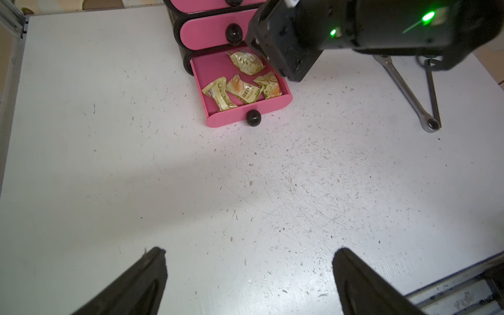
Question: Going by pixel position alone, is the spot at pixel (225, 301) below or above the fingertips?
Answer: Below.

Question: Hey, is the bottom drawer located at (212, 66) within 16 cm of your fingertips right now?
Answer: No

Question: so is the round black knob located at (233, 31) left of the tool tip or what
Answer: Yes

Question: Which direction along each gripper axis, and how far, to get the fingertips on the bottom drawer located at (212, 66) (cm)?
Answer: 8.5 cm to the left, then 8.0 cm up, then 36.5 cm forward.

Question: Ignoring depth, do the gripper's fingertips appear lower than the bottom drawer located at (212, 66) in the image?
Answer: Yes.

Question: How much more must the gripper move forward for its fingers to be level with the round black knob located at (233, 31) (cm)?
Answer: Approximately 29.3 cm.

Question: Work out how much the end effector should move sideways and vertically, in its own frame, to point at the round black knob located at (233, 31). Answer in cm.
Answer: 3.0 cm to the left, then 13.2 cm up.

